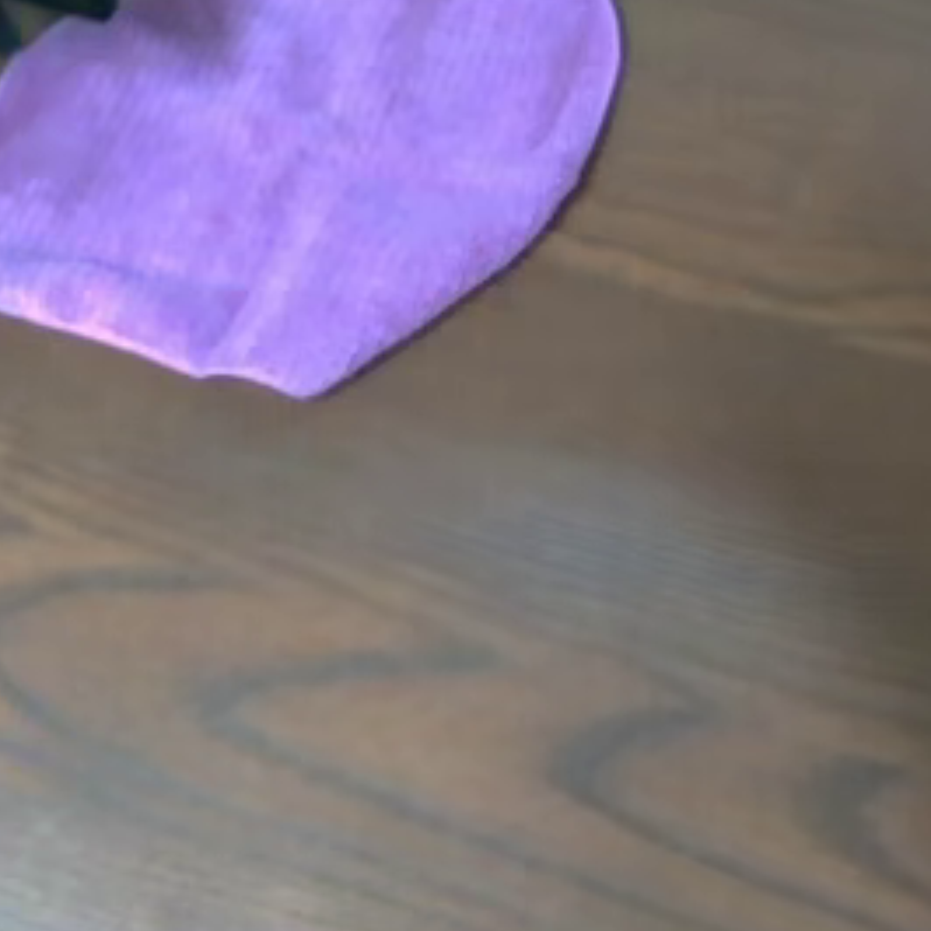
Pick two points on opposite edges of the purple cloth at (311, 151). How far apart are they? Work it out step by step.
Actual size ≈ 28.6 cm
Edges: (7, 70), (552, 215)
Size in pixels = √((552 − 7)² + (215 − 70)²) = 564 px
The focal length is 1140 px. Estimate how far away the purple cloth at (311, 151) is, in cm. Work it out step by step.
Distance = focal length × actual size / size in pixels = 1140 × 28.6 / 564 = 57.8 cm
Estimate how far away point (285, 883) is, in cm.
39.4
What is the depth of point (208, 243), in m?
0.526
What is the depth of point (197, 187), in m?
0.542
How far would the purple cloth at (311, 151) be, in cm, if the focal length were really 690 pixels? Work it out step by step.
Distance = focal length × actual size / size in pixels = 690 × 28.6 / 564 = 35.0 cm
